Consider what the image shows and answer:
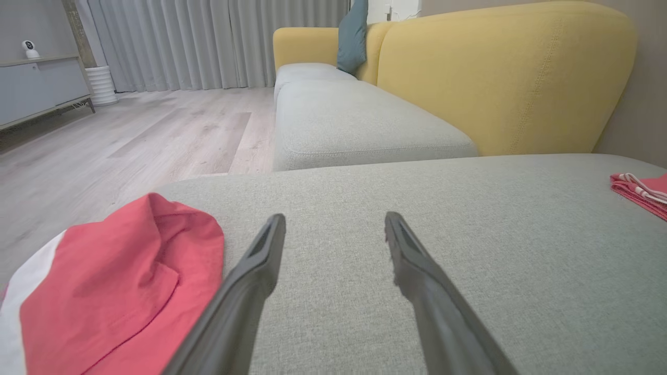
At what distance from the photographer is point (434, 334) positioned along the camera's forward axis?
6.2 cm

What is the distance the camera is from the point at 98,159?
138.9cm

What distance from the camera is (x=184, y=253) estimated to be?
0.230m

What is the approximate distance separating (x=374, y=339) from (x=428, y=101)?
1009mm

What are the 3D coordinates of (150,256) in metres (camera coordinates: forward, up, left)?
(0.208, -0.048, 0.153)

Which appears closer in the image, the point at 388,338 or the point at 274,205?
the point at 388,338

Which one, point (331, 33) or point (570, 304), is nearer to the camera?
point (570, 304)

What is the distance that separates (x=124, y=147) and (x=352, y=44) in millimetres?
1615

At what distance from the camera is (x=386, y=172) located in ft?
1.442

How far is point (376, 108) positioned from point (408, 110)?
13.1 cm

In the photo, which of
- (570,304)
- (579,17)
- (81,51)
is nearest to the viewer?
(570,304)

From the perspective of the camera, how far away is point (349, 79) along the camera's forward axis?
160.6 cm

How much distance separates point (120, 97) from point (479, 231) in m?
3.984

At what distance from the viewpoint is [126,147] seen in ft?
5.061

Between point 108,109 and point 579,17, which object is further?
point 108,109

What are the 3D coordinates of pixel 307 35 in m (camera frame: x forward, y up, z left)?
(2.470, 1.610, 0.254)

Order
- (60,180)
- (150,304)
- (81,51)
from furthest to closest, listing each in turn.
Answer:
(81,51), (60,180), (150,304)

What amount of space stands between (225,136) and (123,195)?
0.776 meters

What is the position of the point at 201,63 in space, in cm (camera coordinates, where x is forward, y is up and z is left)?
(317.4, 172.3, 167.2)

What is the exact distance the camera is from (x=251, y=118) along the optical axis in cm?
211.5

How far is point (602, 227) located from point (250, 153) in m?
1.459

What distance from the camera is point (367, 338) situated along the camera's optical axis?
195mm

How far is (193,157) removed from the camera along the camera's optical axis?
55.84 inches
